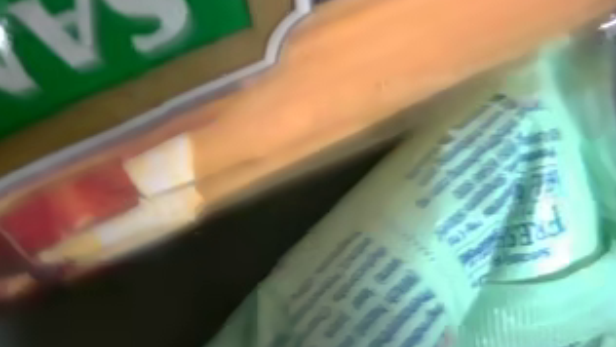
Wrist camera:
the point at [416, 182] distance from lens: 8.0cm
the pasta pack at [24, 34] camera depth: 5.2cm
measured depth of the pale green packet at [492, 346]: 8.7cm
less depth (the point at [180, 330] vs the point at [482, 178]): the point at [482, 178]
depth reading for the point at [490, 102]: 8.4cm
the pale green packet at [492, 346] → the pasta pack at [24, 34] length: 7.0cm
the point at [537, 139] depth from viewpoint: 8.6cm
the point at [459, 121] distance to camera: 8.3cm
